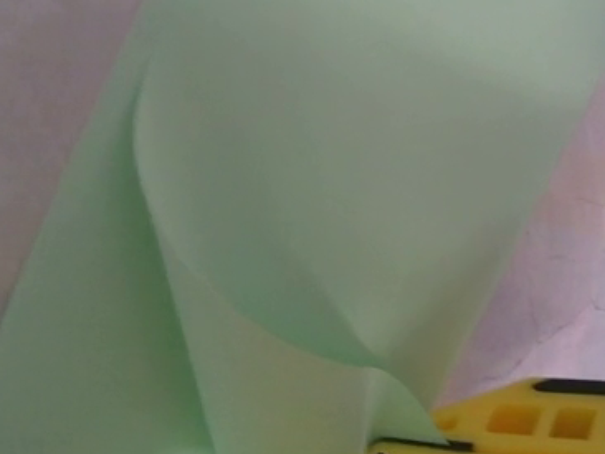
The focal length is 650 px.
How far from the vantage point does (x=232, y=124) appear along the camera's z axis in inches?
3.47

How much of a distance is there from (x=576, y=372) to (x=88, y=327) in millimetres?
182

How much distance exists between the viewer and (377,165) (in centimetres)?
11.0

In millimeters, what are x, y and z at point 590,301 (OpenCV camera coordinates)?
(95, 25, 204)

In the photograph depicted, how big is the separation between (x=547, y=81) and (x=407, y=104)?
0.049m

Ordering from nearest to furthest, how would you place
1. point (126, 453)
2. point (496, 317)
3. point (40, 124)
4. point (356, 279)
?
1. point (40, 124)
2. point (126, 453)
3. point (356, 279)
4. point (496, 317)

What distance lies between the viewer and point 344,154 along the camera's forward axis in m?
0.104

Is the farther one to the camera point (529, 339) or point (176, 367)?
point (529, 339)

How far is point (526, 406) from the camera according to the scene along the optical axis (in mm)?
129

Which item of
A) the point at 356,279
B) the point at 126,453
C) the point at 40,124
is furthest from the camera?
the point at 356,279

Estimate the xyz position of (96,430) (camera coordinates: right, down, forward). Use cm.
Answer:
(-2.7, 2.7, 8.7)

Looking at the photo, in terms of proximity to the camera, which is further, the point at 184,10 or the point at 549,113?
the point at 549,113

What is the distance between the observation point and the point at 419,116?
114mm

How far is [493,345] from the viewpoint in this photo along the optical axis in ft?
0.531

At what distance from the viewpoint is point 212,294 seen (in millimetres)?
90

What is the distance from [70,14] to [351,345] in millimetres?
74

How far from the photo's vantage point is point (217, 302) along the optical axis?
0.296 ft

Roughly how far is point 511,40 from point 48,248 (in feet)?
0.307

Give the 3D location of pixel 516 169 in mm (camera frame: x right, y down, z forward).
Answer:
(48, -13, 143)

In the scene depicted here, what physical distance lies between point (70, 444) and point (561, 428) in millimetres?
91

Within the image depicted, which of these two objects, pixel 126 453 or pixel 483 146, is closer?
pixel 126 453

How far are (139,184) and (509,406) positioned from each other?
9.0 cm

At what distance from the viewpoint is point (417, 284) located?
12.9 cm
